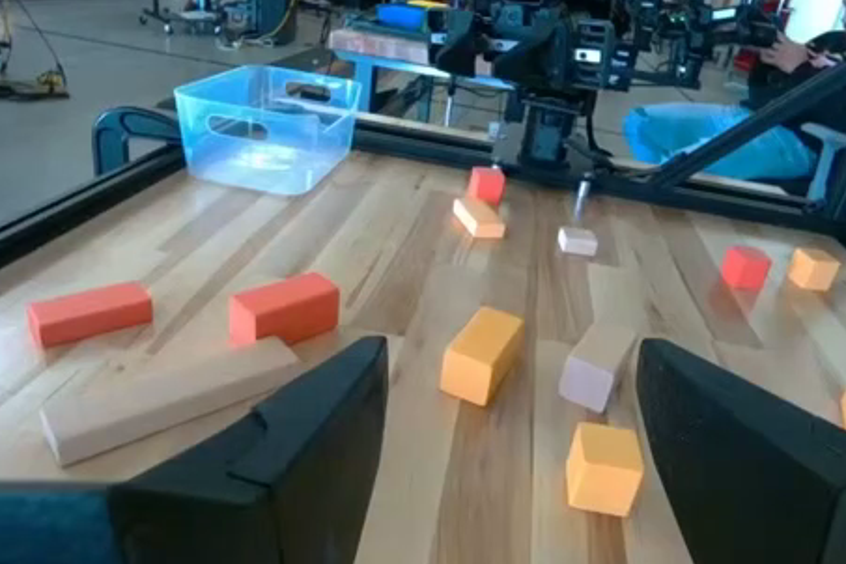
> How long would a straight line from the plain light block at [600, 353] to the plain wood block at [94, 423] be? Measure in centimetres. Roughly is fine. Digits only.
27
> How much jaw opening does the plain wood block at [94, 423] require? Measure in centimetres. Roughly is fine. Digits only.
3
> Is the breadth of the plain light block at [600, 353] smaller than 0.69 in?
No
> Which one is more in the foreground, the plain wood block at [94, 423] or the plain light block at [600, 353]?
plain wood block
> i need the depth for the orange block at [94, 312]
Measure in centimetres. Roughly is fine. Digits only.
35
